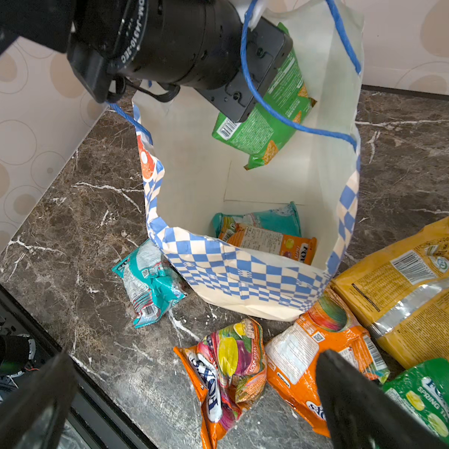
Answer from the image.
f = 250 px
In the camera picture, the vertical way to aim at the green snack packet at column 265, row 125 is up.
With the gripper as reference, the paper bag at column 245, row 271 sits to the right.
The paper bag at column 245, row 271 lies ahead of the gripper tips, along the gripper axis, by ten centimetres.
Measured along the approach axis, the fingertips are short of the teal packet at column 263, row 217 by thirty-four centimetres.
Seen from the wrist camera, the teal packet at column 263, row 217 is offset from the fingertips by twelve centimetres right.
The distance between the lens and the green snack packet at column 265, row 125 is twenty-seven centimetres.
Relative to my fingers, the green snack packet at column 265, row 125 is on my right.
